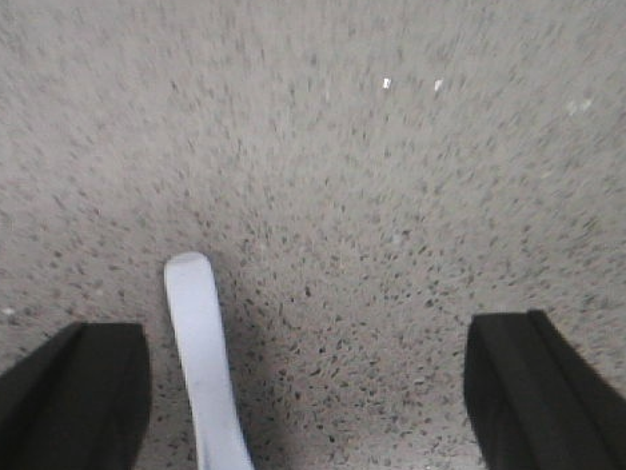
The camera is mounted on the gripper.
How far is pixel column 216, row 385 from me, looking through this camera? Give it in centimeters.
Roughly 23.8 centimeters.
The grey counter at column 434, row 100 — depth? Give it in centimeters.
About 30.4 centimeters from the camera.
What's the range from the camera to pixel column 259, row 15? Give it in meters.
It's 0.304 meters away.
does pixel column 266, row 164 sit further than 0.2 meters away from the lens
Yes
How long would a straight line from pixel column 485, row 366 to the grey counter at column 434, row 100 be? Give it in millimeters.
Around 220 millimeters.
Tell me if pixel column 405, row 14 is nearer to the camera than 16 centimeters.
No
